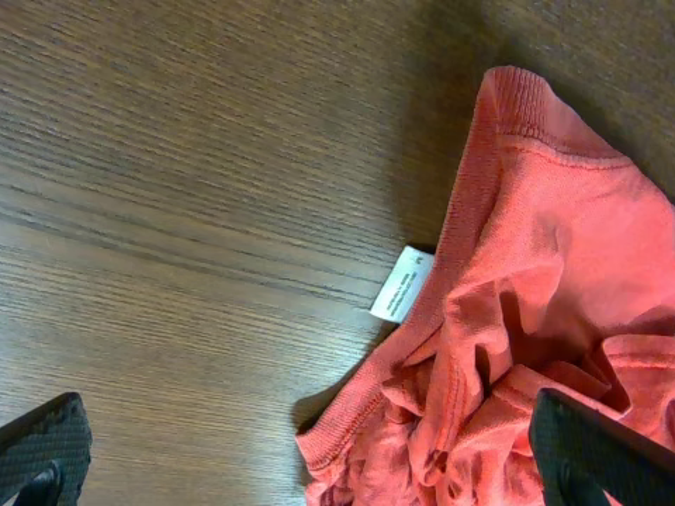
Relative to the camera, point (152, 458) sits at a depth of 20.4 centimeters.
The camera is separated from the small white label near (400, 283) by 18.8 centimeters.
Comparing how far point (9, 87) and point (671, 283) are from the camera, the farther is point (671, 283).
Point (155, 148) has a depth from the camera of 14.4 centimeters.
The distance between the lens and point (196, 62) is 13.5 centimeters.
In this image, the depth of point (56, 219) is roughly 14.7 centimeters.
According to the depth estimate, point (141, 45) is 13.0 centimeters from the camera.
